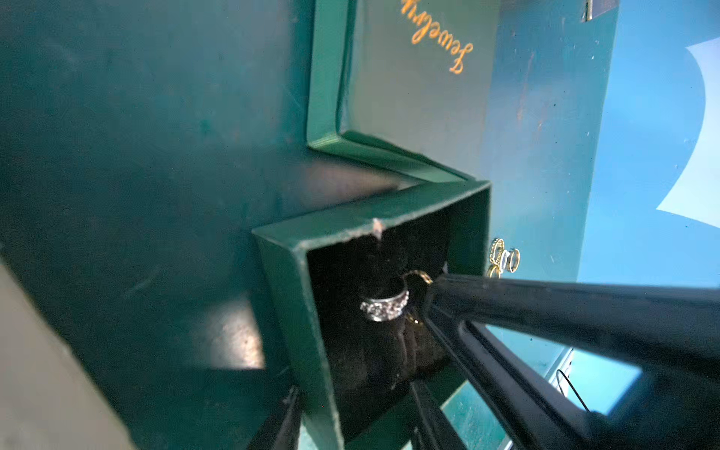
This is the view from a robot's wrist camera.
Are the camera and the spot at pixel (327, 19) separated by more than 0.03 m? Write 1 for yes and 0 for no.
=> 1
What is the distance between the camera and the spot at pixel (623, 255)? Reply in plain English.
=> Seen from the camera, the spot at pixel (623, 255) lies at a depth of 0.40 m.
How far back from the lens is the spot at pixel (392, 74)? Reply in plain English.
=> The spot at pixel (392, 74) sits 0.07 m from the camera.
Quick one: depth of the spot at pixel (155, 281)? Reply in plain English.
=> The camera is separated from the spot at pixel (155, 281) by 0.06 m.
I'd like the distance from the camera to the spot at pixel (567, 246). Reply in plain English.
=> The z-distance from the camera to the spot at pixel (567, 246) is 0.35 m.
